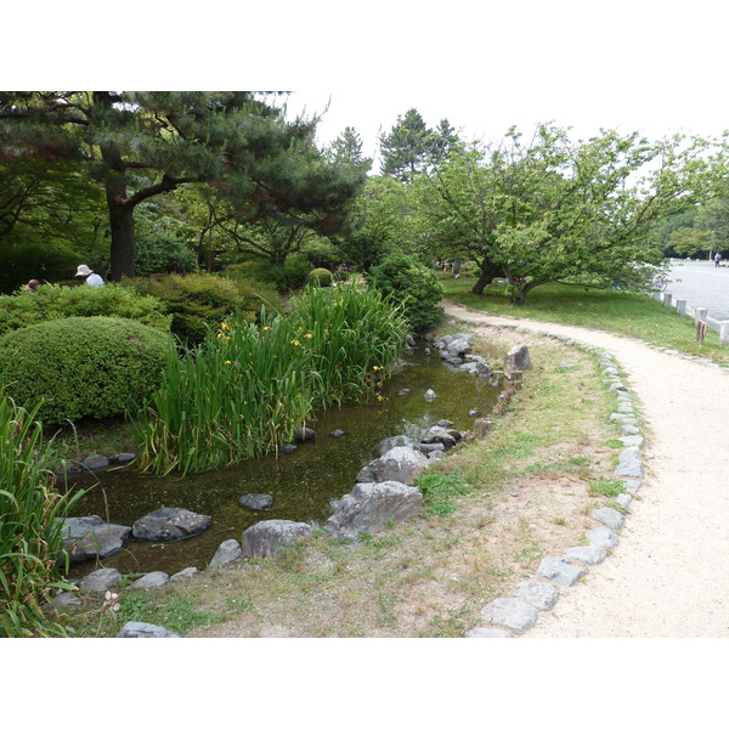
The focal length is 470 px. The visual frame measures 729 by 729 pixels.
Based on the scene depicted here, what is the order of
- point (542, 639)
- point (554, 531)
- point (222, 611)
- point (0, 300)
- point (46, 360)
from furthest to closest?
point (0, 300) > point (46, 360) > point (554, 531) > point (222, 611) > point (542, 639)

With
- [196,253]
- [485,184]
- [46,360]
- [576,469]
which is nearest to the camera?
[576,469]

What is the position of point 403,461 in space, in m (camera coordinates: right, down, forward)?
(0.28, 0.69, 3.37)

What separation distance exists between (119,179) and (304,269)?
7329 millimetres

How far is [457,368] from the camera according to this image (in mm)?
7258

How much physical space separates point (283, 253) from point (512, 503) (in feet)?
38.0

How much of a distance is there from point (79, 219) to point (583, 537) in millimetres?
10379

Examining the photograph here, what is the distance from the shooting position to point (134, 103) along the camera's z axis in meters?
5.67

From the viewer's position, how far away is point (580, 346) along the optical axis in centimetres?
679

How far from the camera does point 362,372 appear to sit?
5.58 m

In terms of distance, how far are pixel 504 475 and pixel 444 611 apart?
141 cm

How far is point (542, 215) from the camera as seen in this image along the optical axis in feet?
34.3

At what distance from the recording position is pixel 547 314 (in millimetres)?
9867

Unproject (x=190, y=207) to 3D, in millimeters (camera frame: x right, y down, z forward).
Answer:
(-4282, -3864, 11562)

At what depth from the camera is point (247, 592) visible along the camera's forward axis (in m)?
2.20

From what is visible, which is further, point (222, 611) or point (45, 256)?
point (45, 256)

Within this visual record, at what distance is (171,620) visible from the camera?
79.3 inches

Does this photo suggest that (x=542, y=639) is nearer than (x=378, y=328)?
Yes

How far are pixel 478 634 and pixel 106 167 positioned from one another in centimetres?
658

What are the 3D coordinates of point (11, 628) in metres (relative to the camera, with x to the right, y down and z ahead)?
(-1.37, 1.03, 1.83)

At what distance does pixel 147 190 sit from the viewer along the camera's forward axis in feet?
22.6

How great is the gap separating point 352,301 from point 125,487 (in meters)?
3.28

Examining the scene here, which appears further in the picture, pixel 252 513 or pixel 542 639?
pixel 252 513
